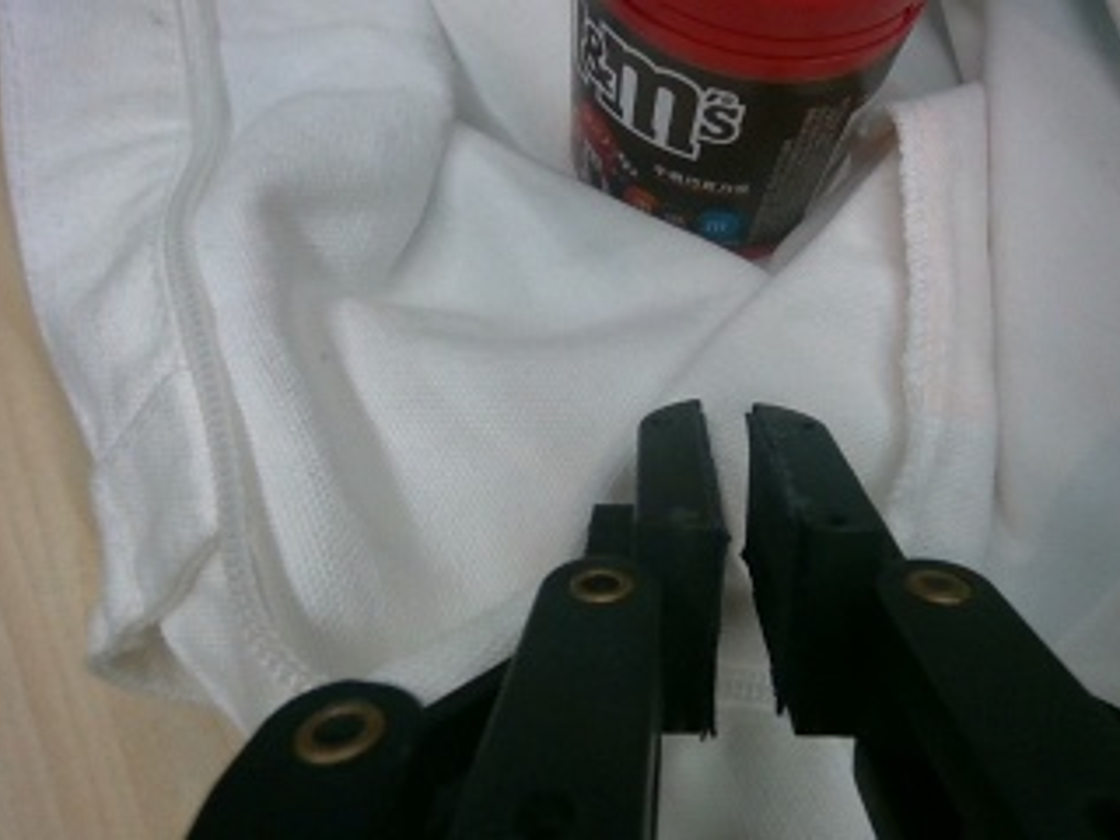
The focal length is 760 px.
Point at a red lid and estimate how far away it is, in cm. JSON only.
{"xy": [757, 40], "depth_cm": 11.8}
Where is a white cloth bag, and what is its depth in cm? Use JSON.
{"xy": [376, 327], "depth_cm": 10.7}
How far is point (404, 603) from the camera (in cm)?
8.7
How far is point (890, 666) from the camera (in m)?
0.067
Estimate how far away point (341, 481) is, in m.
0.087
